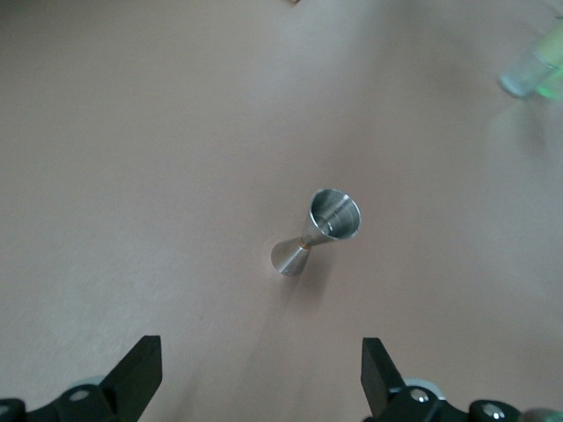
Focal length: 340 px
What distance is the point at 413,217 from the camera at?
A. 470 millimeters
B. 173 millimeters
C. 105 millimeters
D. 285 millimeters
A
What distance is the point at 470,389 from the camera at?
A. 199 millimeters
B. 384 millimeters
B
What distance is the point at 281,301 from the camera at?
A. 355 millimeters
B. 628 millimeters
A
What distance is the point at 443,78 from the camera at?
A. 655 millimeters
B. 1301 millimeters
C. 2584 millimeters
A
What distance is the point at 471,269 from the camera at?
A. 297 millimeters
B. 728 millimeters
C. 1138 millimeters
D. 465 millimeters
D
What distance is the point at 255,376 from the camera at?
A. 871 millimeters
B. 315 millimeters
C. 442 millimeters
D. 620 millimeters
B
